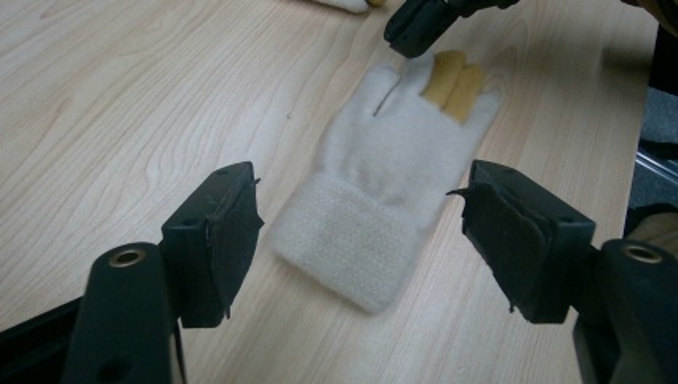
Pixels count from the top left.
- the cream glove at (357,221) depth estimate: 0.19 meters
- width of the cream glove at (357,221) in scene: 0.08 meters
